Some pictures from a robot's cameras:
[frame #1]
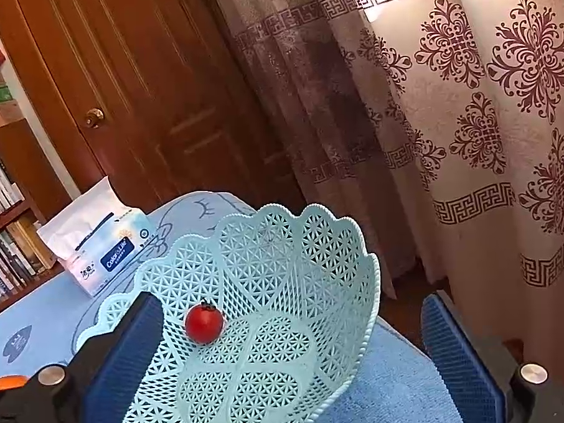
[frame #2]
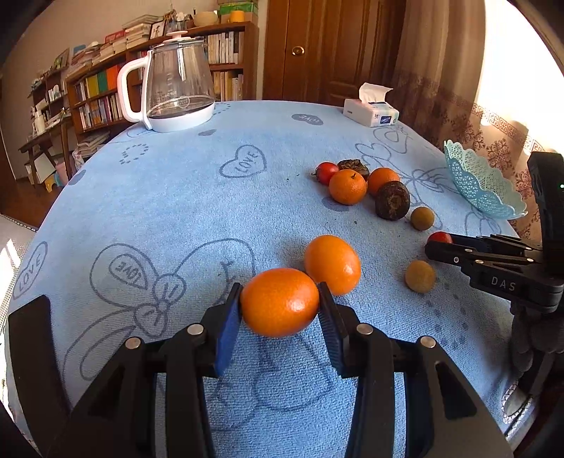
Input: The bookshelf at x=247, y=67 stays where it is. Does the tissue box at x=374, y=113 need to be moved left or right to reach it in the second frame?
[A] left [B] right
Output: [A] left
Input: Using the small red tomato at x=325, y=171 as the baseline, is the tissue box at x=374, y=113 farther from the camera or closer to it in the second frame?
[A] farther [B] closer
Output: [A] farther
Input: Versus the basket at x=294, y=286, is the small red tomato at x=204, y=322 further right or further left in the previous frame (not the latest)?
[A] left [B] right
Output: [A] left
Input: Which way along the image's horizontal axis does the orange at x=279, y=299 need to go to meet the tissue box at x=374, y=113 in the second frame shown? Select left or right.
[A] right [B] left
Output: [A] right
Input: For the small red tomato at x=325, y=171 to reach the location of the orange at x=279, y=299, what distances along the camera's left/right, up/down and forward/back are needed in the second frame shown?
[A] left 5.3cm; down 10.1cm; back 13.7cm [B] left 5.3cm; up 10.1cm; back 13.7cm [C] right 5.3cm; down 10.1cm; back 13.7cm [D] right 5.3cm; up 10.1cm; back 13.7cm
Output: [A] left 5.3cm; down 10.1cm; back 13.7cm
